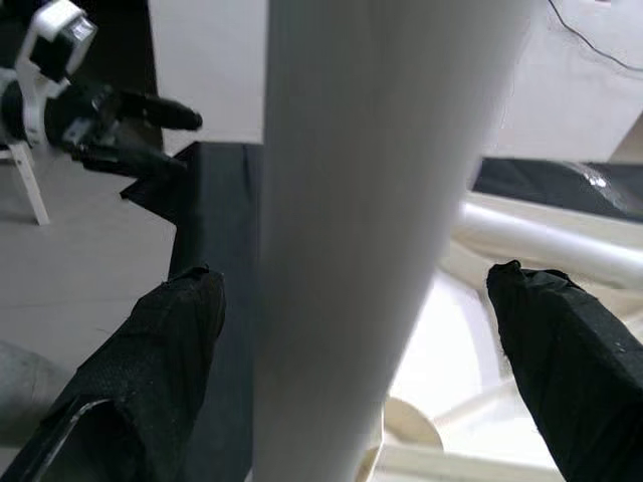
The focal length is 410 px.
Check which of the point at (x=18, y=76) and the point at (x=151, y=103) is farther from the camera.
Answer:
The point at (x=151, y=103)
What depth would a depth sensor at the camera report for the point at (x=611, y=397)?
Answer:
0.062 m
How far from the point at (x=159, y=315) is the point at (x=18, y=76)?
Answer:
0.281 m
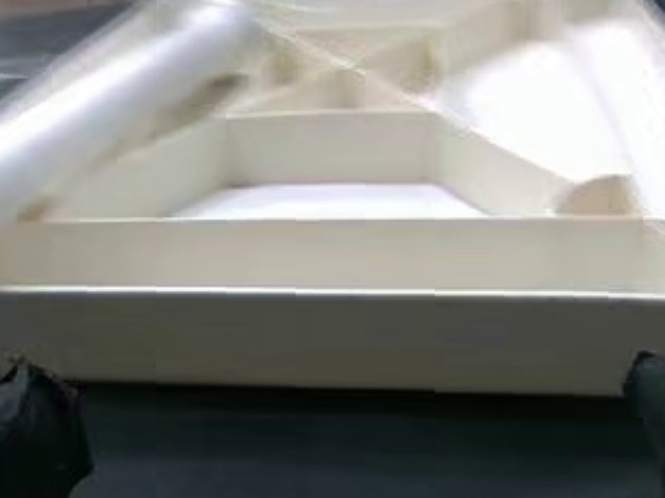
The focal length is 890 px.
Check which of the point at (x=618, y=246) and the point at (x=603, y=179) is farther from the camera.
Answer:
The point at (x=603, y=179)
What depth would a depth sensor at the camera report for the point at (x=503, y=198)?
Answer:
0.335 m
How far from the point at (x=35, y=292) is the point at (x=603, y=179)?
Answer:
0.187 m
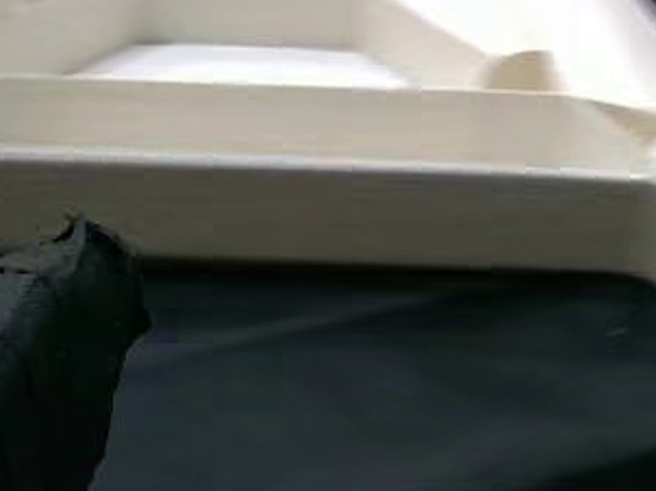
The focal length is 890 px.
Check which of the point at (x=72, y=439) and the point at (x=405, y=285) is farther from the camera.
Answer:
The point at (x=405, y=285)
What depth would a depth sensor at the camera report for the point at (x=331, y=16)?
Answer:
0.355 m
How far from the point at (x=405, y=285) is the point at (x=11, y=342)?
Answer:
0.174 m
